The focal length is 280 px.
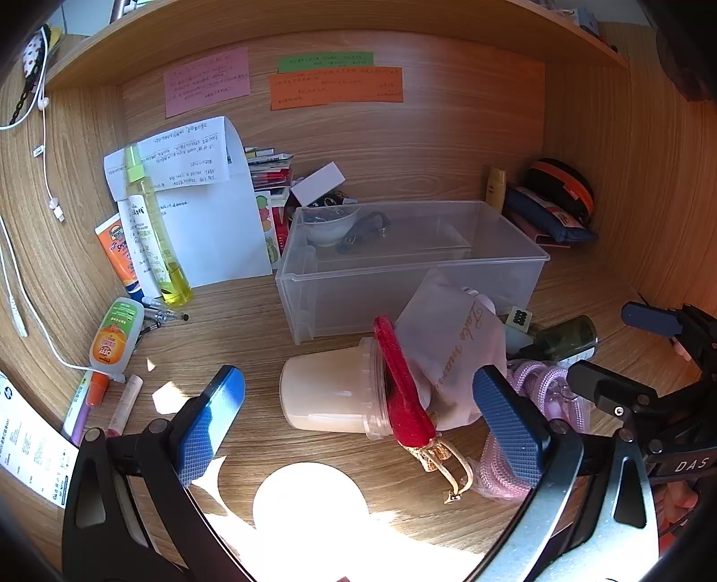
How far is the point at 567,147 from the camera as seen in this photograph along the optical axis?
14.15 inches

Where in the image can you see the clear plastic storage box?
(403, 269)

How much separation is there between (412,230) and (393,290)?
0.17m

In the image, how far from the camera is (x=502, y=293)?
0.25 meters

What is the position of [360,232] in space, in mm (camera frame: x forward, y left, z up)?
(369, -3, 78)

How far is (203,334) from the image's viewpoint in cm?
26.9

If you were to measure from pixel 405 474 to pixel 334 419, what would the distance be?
0.06 metres

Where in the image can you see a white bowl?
[330,226]

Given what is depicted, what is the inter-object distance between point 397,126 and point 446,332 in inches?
14.73

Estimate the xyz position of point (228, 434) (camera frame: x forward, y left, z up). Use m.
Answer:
(0.177, 0.102, -0.114)

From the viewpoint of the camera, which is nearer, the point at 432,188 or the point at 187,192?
the point at 187,192

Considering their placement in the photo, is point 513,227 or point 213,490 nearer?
point 213,490

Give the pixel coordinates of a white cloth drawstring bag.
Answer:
(448,349)

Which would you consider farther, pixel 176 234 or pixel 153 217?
pixel 176 234

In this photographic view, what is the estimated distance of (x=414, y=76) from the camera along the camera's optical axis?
0.34 meters

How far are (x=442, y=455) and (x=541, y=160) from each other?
21.05 inches

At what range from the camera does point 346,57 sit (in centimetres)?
30.8

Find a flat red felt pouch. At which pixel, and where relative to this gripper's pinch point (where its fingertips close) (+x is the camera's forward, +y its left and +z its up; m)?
(401, 390), offset (-0.020, -0.019, -0.008)

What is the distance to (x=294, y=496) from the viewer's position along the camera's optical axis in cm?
14.1

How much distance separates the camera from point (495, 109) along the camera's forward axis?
1.256ft

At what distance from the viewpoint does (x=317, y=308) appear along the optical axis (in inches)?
9.18
